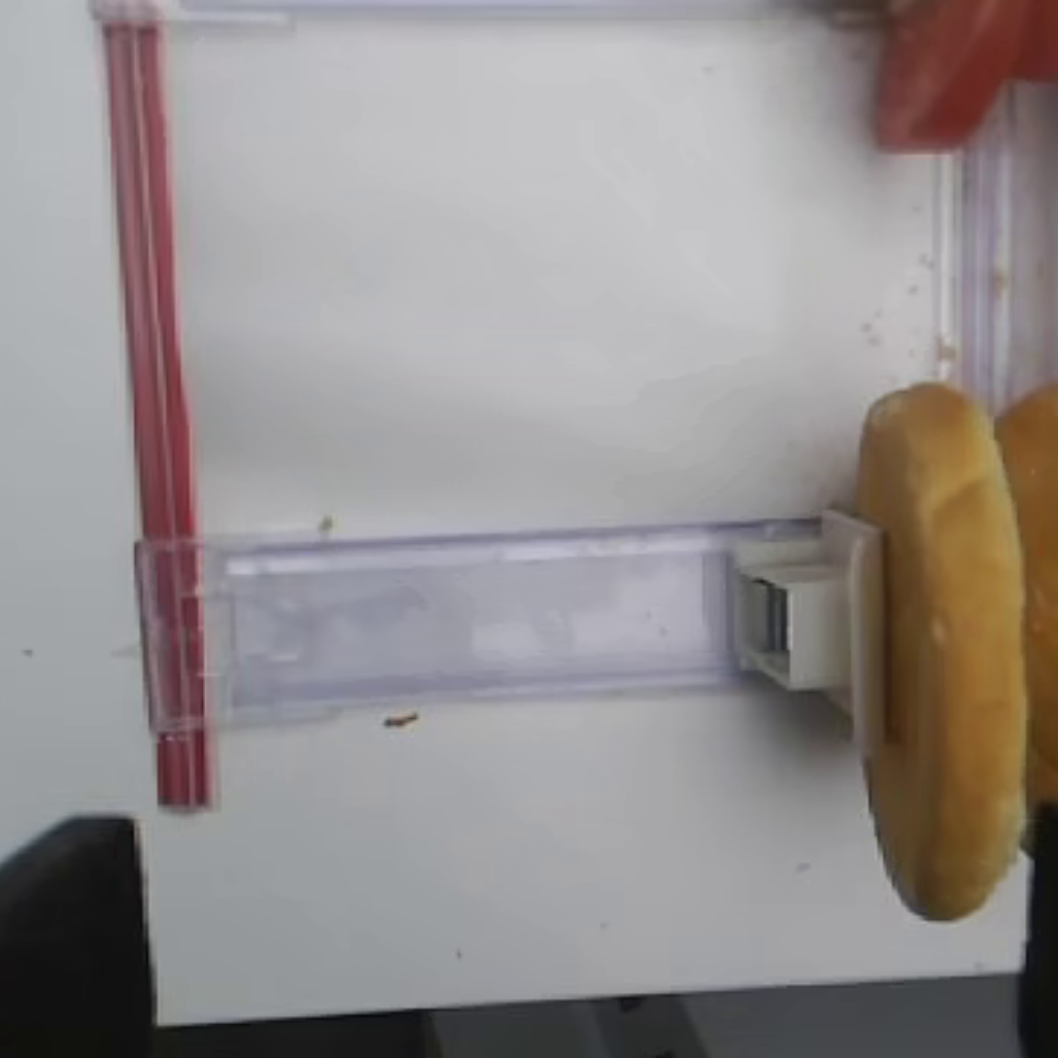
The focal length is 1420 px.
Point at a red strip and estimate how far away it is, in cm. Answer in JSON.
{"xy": [132, 45], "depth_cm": 27.6}
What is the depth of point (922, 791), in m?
0.22
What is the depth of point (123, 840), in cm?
11.5
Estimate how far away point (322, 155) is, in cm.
28.2
